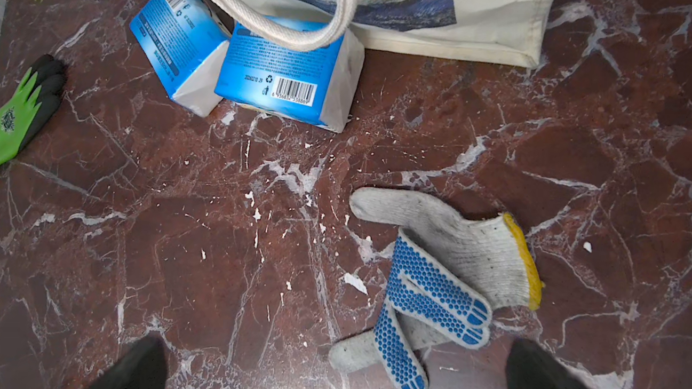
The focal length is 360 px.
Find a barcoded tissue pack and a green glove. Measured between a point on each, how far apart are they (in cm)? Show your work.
Barcoded tissue pack: pixel (287, 71), depth ≈ 34.9 cm
Green glove: pixel (9, 119), depth ≈ 59.8 cm
Difference across the image ≈ 49.5 cm
Depth difference = 59.8 - 34.9 = 24.9 cm
Straight-line distance = sqrt(difference across the image^2 + depth difference^2) = sqrt(49.5^2 + 24.9^2) = 55.4 cm
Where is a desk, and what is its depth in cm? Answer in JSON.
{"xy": [165, 247], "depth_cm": 45.2}
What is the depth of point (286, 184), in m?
0.41
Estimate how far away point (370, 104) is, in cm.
39.1
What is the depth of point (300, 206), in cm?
39.7
